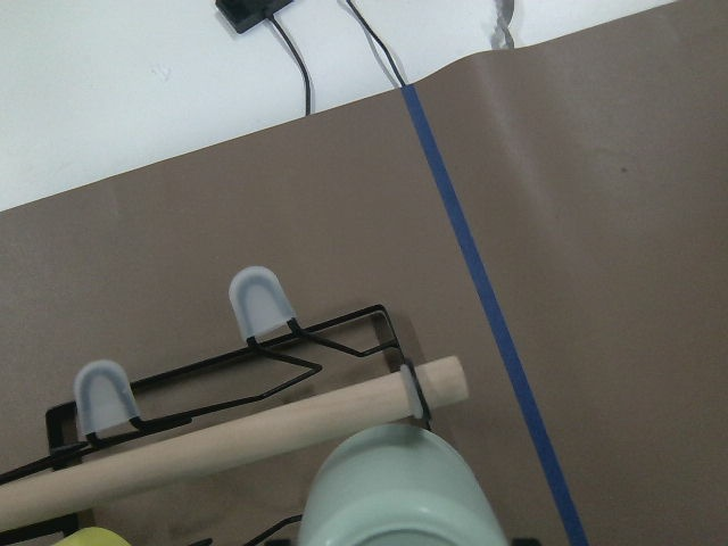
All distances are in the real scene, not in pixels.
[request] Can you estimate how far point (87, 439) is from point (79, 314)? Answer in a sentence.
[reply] Measured point to point, point (79, 314) and point (87, 439) are 8.7 cm apart.
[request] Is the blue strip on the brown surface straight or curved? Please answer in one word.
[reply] Straight
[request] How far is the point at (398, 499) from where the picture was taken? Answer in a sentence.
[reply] From the lens, the point at (398, 499) is about 13.3 cm away.
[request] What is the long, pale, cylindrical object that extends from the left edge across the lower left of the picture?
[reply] A wooden rod
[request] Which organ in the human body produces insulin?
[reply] The pancreas
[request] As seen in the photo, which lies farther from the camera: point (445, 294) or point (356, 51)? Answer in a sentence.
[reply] When point (445, 294) and point (356, 51) are compared by camera distance, the farther is point (356, 51).
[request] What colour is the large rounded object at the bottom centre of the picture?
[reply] Pale green
